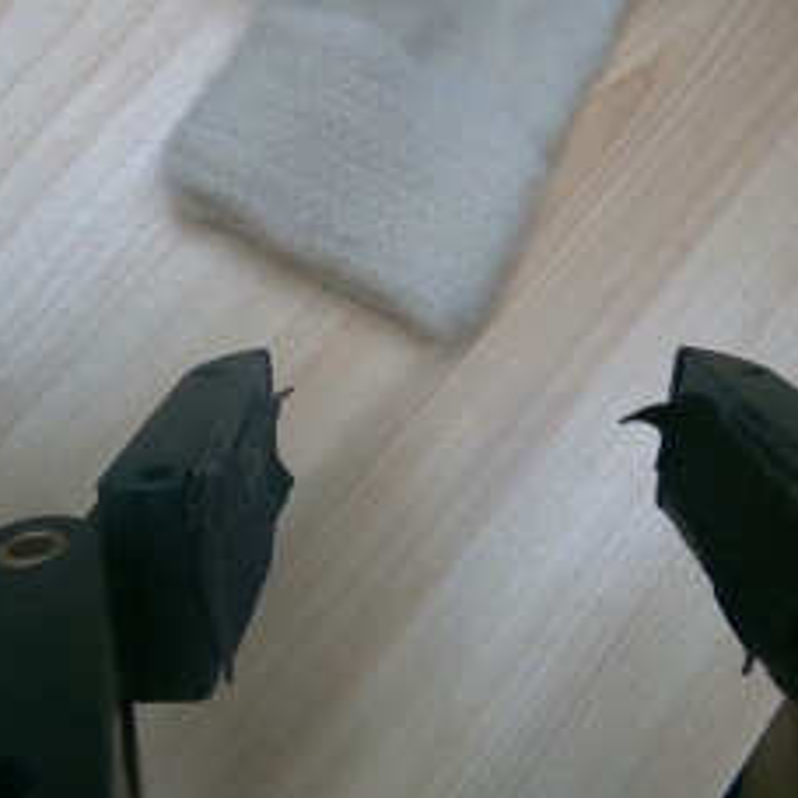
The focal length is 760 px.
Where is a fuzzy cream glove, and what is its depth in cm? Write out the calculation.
Pixel: (365, 138)
Opposite edges: (243, 42), (543, 178)
Size in pixels = sqrt((543 - 243)^2 + (178 - 42)^2) = 329 px
Physical size ≈ 7.4 cm
Distance = focal length * physical size / size in pixels = 760 * 7.4 / 329 = 17.1 cm
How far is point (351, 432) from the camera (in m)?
0.172
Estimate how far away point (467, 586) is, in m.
0.172
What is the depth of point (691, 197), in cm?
19.7
